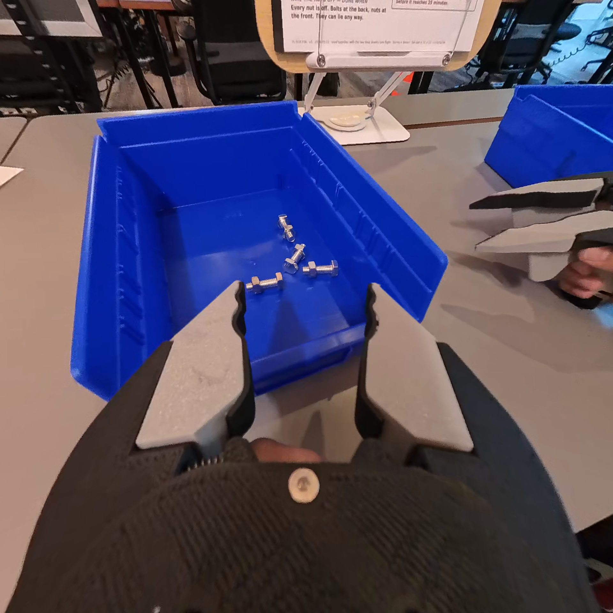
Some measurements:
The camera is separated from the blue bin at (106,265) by 17cm.
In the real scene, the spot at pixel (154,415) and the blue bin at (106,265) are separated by 15cm, point to point.
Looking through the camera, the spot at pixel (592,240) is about 20cm away.
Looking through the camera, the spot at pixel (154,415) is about 7cm away.
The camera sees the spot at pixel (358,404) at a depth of 8cm.
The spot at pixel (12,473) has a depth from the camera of 18cm.
